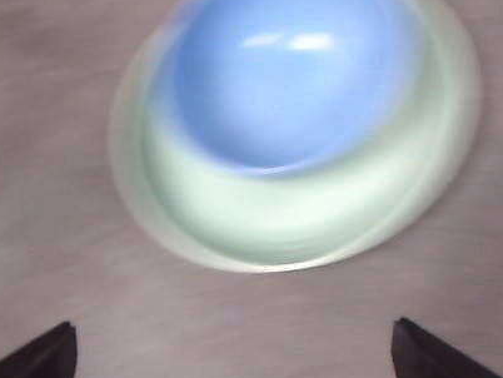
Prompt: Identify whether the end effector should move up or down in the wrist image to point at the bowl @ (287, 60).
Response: up

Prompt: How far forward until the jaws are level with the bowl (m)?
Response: 0.274m

